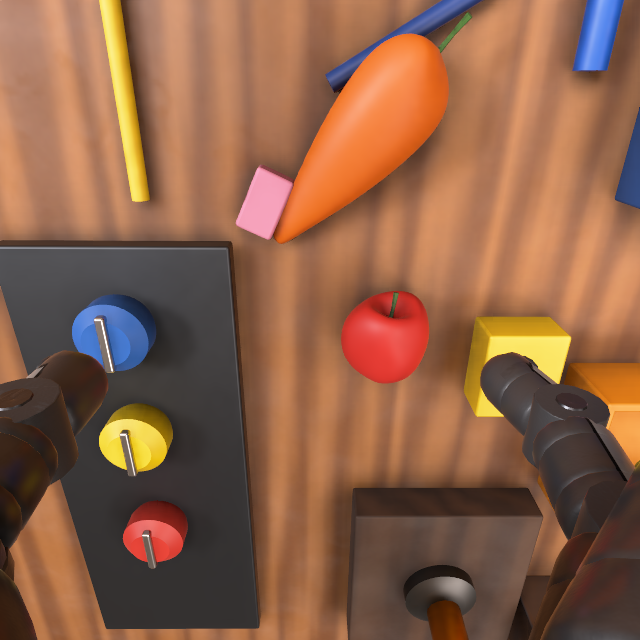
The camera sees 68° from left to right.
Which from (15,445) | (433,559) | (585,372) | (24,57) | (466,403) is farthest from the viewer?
(433,559)

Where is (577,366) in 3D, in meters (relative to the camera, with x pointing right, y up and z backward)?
(0.175, -0.032, -0.319)

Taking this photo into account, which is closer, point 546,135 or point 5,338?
point 546,135

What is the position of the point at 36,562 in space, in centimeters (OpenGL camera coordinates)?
(-24.6, -21.1, -40.9)

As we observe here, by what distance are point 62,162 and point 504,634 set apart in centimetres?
49.5

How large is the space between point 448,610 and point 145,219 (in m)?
0.349

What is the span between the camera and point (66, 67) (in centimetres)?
24.5

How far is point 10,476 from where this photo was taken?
0.299 ft

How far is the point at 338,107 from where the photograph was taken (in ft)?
0.749

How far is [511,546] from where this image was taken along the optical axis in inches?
14.21

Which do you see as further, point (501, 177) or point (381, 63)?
point (501, 177)

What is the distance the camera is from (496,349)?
286 mm

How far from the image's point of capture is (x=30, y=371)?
1.013 feet

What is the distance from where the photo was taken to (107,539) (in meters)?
0.377

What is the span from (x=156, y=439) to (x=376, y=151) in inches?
8.72

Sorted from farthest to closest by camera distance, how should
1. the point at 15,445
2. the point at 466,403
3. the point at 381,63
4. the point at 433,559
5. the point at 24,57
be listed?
1. the point at 433,559
2. the point at 466,403
3. the point at 24,57
4. the point at 381,63
5. the point at 15,445

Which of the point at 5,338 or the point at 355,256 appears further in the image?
the point at 5,338

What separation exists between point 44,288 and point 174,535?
196 millimetres

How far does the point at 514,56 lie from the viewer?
0.245 m

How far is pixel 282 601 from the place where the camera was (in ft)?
1.423

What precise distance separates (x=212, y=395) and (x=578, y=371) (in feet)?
0.806

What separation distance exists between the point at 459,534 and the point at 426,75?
12.30 inches

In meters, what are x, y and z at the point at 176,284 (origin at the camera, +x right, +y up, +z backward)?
(-0.086, 0.021, -0.283)
